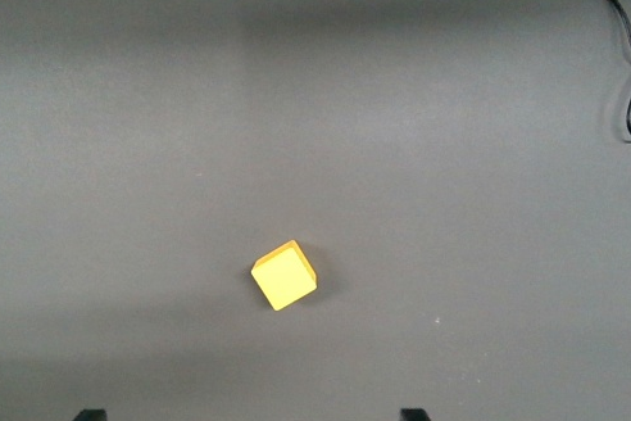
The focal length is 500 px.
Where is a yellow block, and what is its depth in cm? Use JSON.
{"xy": [282, 274], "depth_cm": 51.3}
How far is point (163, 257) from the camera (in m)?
0.565
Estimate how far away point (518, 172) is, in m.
0.524
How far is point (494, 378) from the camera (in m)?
0.567
